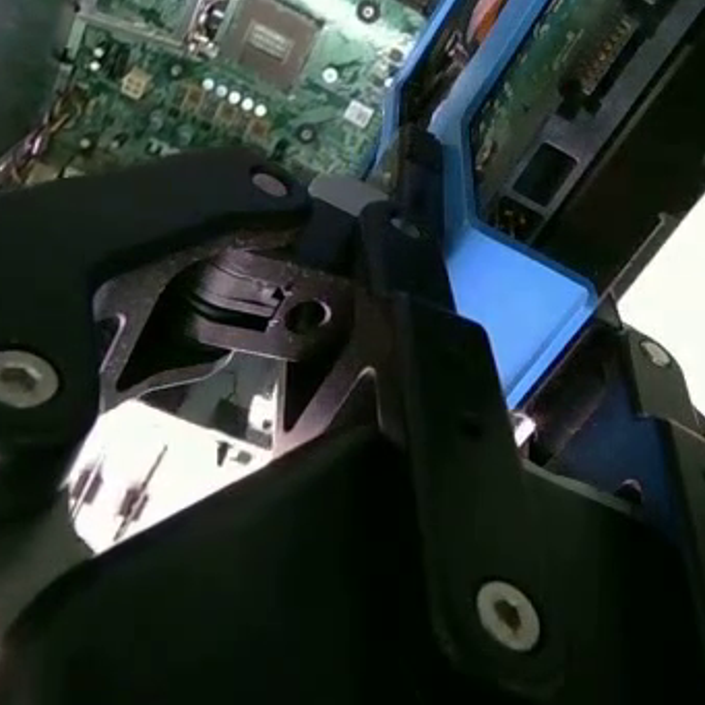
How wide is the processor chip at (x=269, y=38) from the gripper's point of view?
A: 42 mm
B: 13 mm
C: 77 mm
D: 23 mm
A
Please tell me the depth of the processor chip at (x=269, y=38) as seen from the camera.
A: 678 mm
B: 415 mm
B
